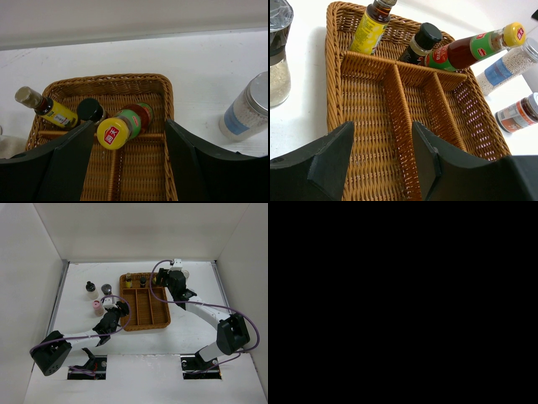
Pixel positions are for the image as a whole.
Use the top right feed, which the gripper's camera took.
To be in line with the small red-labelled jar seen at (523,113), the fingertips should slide 303 mm to the right.
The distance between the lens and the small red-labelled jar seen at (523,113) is 405 mm.
